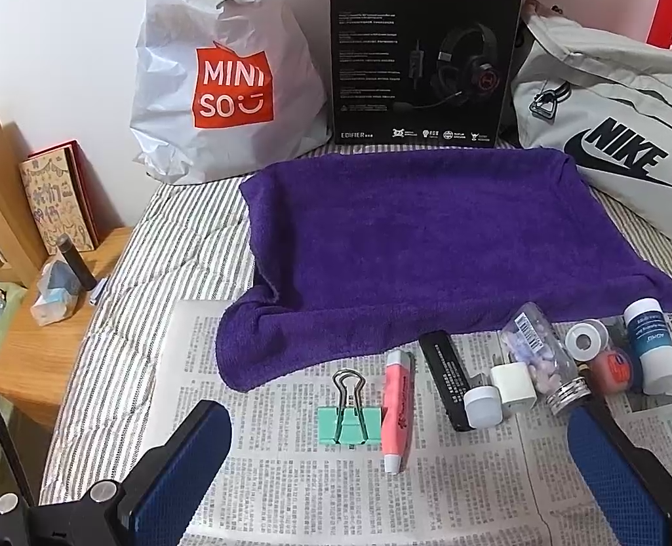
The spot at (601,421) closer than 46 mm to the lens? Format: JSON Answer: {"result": false}
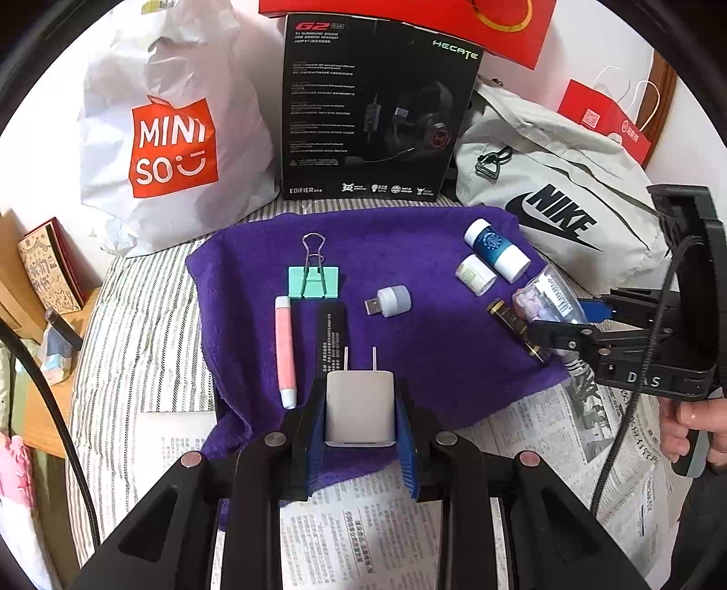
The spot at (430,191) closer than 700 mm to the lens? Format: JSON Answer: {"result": true}
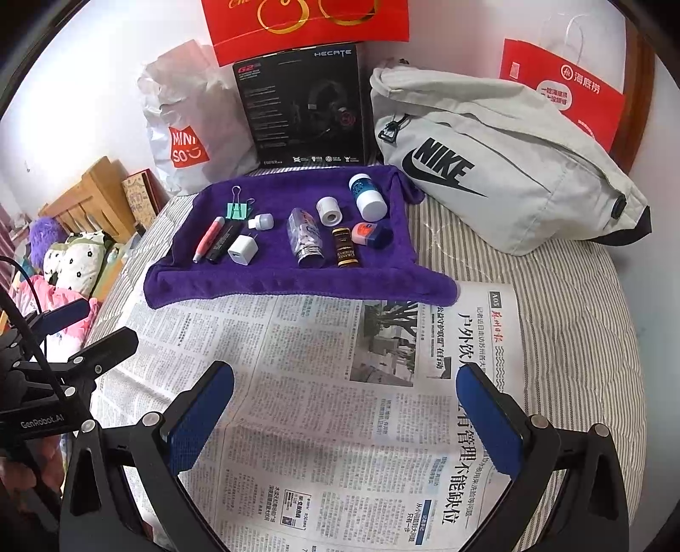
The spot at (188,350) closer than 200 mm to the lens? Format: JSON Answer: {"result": false}
